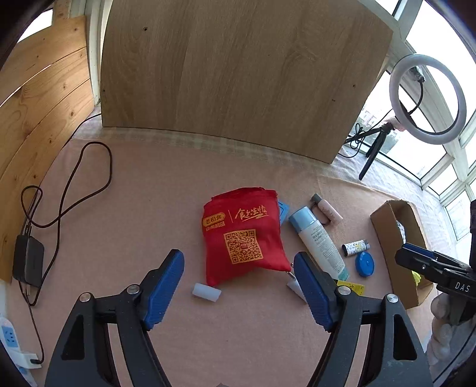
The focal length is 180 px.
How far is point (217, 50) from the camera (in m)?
0.22
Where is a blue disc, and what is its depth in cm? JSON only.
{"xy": [364, 261], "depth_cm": 26.6}
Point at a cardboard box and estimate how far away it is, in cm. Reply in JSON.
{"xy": [384, 219], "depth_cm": 31.3}
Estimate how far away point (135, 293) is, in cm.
6.6
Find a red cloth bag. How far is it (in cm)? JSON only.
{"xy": [240, 222], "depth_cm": 20.4}
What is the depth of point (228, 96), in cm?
29.0
